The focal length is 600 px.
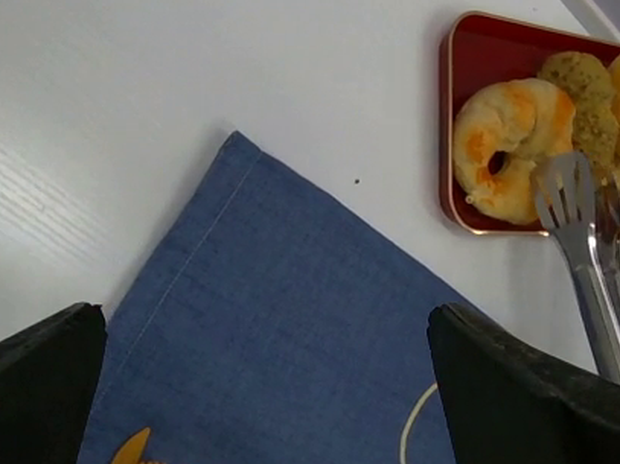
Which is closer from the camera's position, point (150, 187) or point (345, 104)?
point (150, 187)

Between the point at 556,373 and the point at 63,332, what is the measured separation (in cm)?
9.5

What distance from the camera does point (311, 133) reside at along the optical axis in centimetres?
40.5

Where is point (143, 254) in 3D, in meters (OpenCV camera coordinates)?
(-0.098, 0.014, 0.349)

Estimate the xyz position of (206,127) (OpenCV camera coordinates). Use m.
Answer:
(-0.065, -0.065, 0.371)

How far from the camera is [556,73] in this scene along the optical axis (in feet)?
1.577

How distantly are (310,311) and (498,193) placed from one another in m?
0.173

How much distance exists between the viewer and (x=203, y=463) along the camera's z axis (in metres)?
0.356

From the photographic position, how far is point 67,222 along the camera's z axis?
331 millimetres

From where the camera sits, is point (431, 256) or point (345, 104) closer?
point (345, 104)

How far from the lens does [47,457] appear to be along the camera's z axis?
11.3 cm

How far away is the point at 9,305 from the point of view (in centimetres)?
31.5

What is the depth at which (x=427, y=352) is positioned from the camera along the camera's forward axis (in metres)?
0.438

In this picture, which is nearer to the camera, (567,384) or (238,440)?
(567,384)

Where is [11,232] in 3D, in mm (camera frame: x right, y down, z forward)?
(-162, 0, 317)

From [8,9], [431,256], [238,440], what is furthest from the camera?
[431,256]

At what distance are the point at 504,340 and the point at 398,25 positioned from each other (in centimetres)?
37.1

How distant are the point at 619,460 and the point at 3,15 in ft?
1.169

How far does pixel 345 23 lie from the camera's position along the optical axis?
0.421 m

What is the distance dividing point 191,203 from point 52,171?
80mm

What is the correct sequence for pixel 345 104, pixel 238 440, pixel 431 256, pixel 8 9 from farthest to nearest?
pixel 431 256 → pixel 345 104 → pixel 238 440 → pixel 8 9

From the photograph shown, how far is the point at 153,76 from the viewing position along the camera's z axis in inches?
14.09

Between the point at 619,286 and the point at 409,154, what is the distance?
172 millimetres
